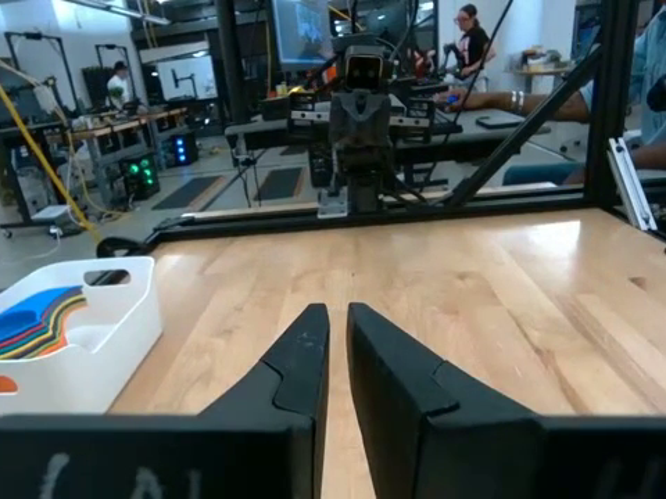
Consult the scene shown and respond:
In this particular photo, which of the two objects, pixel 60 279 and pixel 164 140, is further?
pixel 164 140

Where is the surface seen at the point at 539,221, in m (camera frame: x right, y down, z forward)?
(0.311, -0.043, 0.710)

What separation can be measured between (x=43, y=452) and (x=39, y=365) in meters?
0.335

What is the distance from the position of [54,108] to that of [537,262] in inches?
179.97

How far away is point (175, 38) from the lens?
4958 millimetres

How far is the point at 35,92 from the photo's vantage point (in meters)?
3.872

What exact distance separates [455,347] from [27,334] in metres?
0.368

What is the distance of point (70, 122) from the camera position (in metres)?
4.224

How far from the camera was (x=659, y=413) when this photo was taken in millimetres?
323

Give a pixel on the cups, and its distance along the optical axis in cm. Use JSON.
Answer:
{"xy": [17, 334], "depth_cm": 34.3}

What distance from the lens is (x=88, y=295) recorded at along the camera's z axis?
48.5 cm

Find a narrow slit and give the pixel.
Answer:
(335, 329)

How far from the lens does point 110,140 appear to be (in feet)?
15.740

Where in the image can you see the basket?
[83, 340]

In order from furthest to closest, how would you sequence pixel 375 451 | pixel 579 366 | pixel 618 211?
pixel 618 211
pixel 579 366
pixel 375 451

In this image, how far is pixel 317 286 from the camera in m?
0.560

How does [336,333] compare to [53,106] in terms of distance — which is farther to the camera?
[53,106]

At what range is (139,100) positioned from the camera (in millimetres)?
4990

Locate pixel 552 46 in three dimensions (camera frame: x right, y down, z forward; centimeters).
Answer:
(249.0, -231.8, 533.1)

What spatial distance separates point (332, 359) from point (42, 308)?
26.6cm
